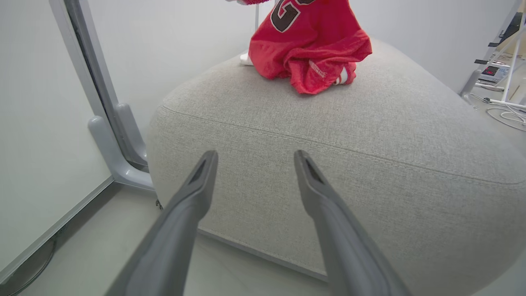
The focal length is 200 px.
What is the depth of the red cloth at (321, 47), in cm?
31.1
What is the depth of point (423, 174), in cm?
20.5
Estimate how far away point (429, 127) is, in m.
0.233
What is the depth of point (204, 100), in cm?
29.7
